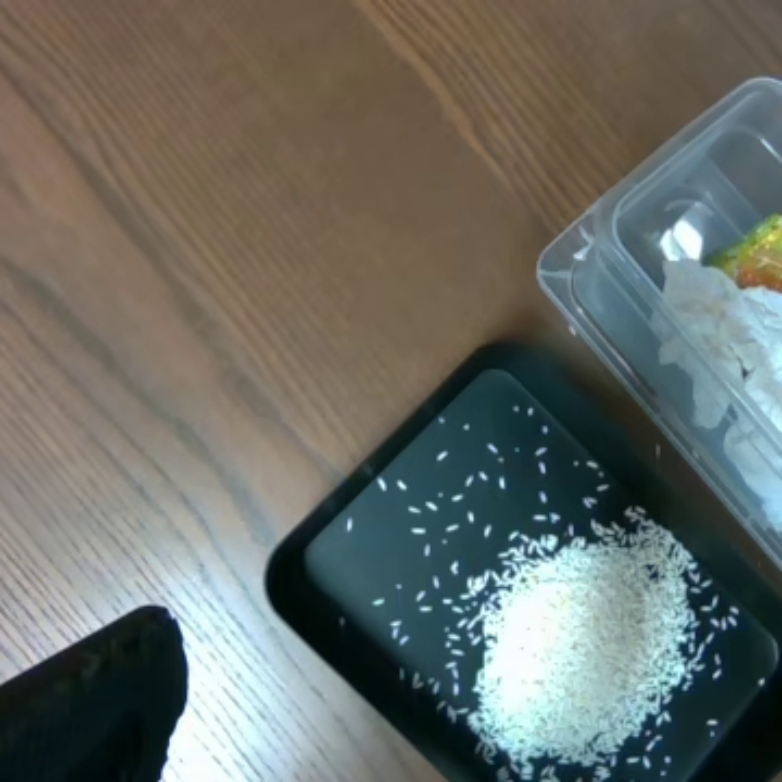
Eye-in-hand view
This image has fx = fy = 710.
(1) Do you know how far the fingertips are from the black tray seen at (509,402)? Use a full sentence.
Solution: The Euclidean distance from the gripper fingertips to the black tray is 31.9 cm.
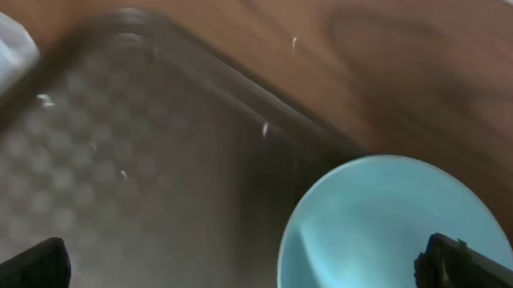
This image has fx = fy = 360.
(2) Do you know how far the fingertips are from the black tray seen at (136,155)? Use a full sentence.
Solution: The Euclidean distance from the gripper fingertips to the black tray is 14.9 cm.
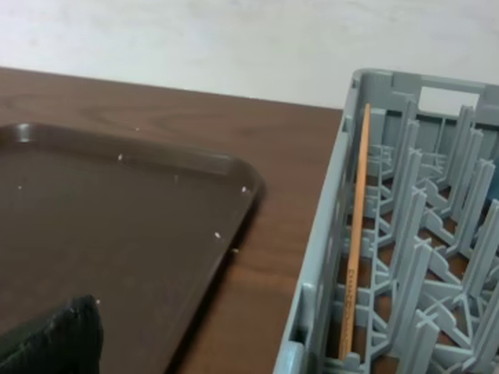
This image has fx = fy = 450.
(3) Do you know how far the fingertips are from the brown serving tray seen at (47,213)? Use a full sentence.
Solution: The Euclidean distance from the gripper fingertips to the brown serving tray is 35.7 cm.
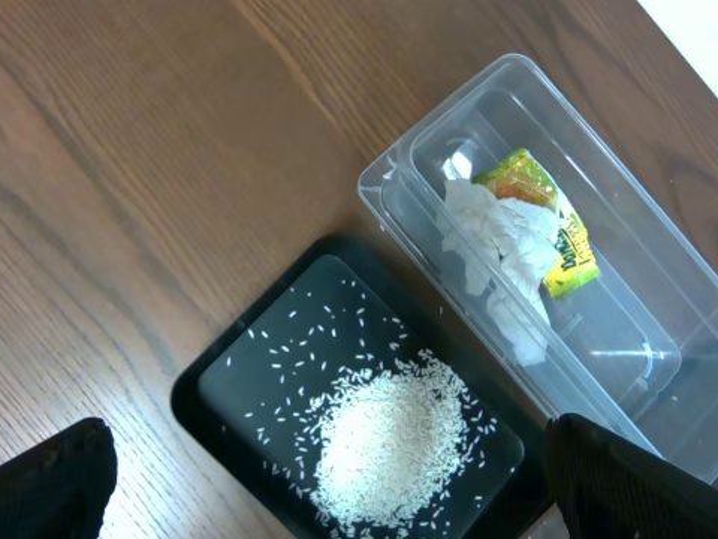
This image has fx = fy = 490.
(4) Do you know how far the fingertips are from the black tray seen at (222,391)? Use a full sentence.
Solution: The Euclidean distance from the gripper fingertips to the black tray is 31.3 cm.
